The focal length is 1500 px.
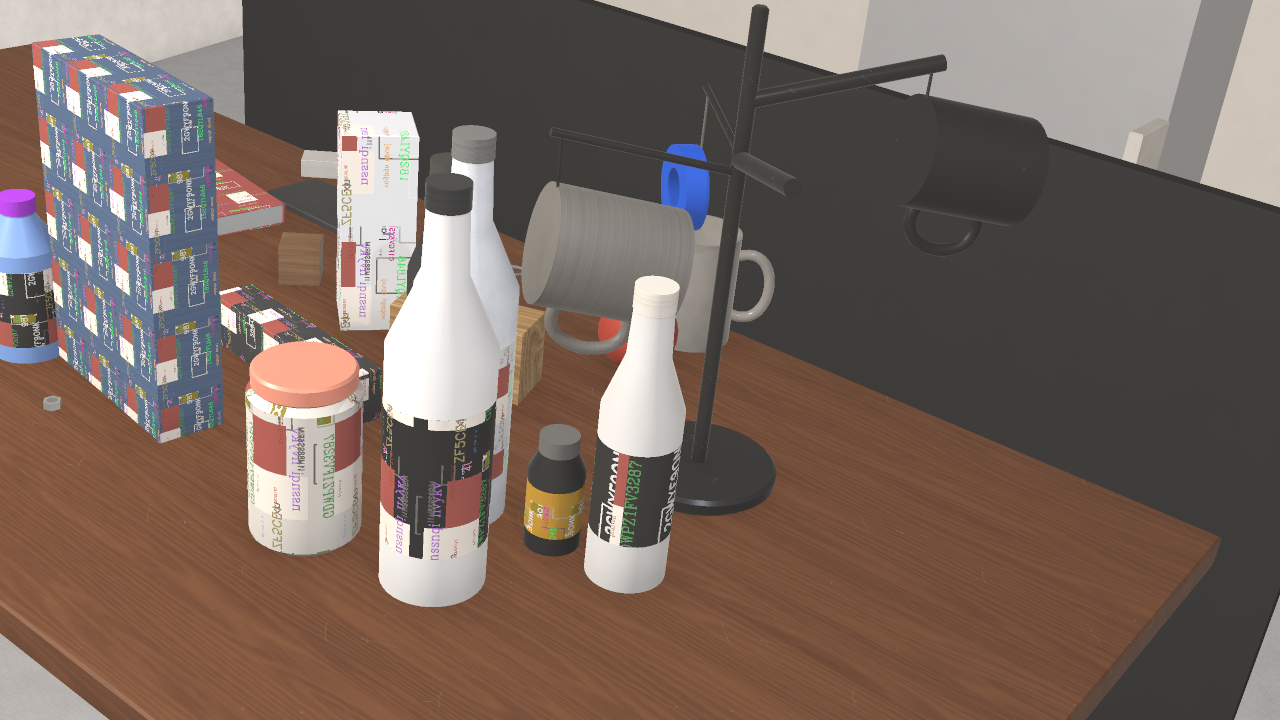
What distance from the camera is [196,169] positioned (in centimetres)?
111.2

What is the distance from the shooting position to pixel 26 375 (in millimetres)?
1263

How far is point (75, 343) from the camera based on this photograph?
1263 mm

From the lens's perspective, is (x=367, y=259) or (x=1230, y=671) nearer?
(x=367, y=259)

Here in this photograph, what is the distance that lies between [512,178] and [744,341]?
721 millimetres

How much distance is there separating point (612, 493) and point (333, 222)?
674 mm

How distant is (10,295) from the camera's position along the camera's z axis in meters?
1.250

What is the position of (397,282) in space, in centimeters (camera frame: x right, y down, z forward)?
(-22.4, -7.2, 138.1)

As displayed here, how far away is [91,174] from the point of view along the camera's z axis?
3.778 feet

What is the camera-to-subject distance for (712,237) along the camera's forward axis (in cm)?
144.9

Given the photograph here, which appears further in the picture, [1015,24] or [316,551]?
[1015,24]

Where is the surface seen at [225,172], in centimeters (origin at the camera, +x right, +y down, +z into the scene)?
(-45.7, -20.7, 164.9)

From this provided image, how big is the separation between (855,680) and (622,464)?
0.216 m

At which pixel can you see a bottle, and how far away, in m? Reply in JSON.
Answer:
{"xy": [438, 416], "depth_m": 0.969}

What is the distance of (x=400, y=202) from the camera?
1.345 meters

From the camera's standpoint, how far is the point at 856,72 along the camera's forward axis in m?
1.093

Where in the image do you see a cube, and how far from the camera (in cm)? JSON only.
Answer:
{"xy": [300, 259], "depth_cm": 145.4}

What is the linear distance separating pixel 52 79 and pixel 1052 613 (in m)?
0.863

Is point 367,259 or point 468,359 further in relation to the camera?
point 367,259
